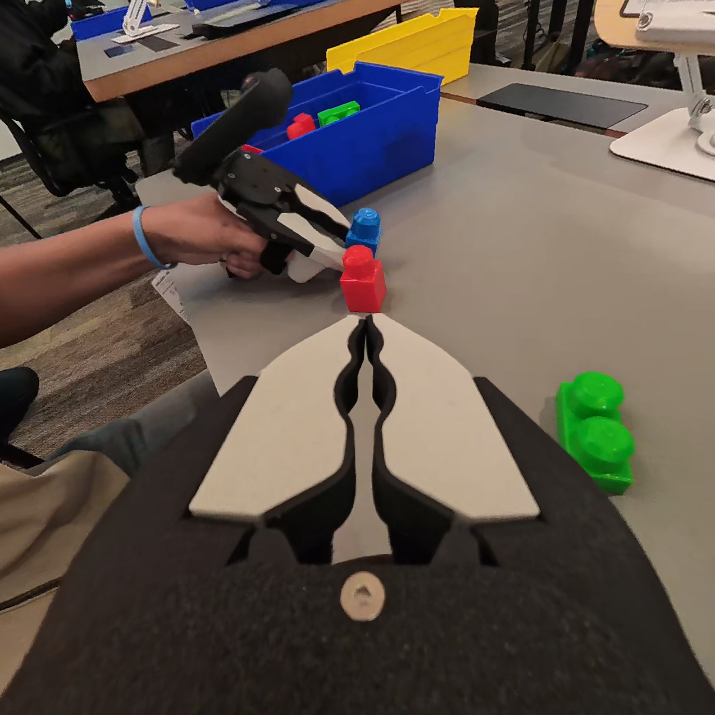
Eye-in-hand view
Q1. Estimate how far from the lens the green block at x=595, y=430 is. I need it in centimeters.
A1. about 19.6cm

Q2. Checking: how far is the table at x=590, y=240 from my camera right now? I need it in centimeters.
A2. about 34.7cm

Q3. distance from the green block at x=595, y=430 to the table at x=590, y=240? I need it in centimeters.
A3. about 23.8cm

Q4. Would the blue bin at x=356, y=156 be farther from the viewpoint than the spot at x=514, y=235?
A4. yes

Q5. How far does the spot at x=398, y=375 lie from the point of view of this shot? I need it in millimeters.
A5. about 95mm

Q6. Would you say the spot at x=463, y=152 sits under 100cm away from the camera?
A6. yes

